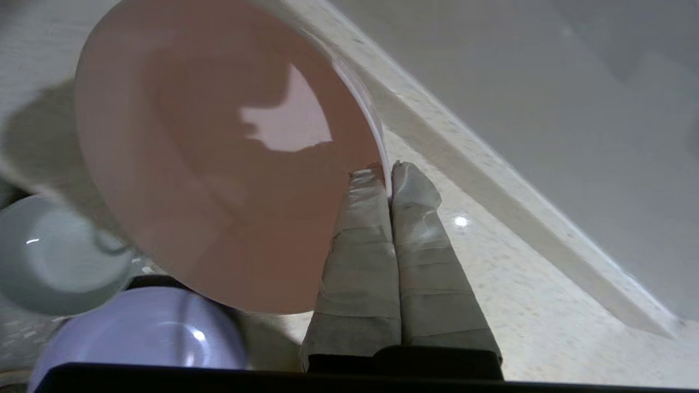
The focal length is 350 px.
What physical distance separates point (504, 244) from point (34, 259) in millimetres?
443

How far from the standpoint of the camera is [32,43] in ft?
0.623

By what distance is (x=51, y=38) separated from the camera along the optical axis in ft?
0.632

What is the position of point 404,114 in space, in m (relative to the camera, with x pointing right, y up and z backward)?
(0.038, 0.057, -0.240)

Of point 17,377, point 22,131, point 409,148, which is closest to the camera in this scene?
point 22,131

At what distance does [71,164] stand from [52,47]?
0.065m

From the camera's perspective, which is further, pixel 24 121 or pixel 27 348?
pixel 27 348

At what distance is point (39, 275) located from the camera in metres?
0.355

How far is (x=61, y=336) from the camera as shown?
35.9 centimetres

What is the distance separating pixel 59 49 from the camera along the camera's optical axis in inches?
7.63

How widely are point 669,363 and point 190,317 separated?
497mm

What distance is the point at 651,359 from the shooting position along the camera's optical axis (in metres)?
0.333

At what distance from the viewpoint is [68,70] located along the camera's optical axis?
7.85 inches

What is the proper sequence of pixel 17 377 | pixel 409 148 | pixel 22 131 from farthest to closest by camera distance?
pixel 17 377
pixel 409 148
pixel 22 131

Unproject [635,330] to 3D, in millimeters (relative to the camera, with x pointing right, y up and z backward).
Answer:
(270, -125, -327)

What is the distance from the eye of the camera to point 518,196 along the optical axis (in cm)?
27.2

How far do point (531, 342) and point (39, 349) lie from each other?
19.00 inches

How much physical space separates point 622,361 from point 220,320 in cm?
41.0

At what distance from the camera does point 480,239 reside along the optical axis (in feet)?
0.944

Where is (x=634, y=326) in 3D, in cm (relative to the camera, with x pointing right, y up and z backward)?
(26.9, -12.1, -32.6)

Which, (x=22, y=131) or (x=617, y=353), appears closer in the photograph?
(x=22, y=131)

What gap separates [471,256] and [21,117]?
306 millimetres
